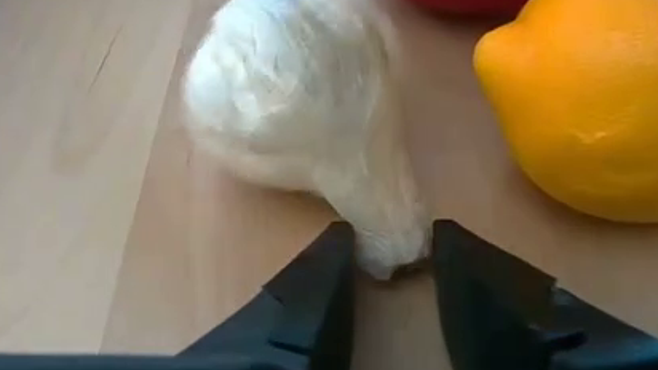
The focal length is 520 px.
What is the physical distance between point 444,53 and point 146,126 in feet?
0.262

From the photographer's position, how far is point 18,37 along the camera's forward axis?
0.484 feet

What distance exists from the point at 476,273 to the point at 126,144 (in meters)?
0.086

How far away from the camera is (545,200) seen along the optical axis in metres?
0.111

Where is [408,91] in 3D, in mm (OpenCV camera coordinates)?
(20, -24, 131)

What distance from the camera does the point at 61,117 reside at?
0.129 m

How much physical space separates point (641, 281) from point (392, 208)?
0.162ft

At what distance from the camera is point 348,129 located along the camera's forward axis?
0.311 ft

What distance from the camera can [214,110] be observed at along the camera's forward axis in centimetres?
9.5

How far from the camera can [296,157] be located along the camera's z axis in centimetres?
9.6

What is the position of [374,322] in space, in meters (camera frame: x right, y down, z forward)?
(0.009, 0.026, 0.097)

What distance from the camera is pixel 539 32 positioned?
9.6 centimetres

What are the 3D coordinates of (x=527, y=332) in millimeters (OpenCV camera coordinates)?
(24, 18, 63)

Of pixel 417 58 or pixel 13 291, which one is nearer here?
pixel 13 291

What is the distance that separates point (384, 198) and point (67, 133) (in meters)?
0.080

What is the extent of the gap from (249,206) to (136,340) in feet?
0.110

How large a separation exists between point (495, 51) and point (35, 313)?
103 millimetres

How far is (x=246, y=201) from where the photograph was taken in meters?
0.112

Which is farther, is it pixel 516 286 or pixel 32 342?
pixel 32 342

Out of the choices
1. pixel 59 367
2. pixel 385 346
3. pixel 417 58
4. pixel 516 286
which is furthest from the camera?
pixel 417 58

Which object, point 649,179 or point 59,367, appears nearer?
point 59,367

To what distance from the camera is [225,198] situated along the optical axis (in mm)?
112

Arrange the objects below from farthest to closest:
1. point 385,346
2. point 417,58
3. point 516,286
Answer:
point 417,58
point 385,346
point 516,286
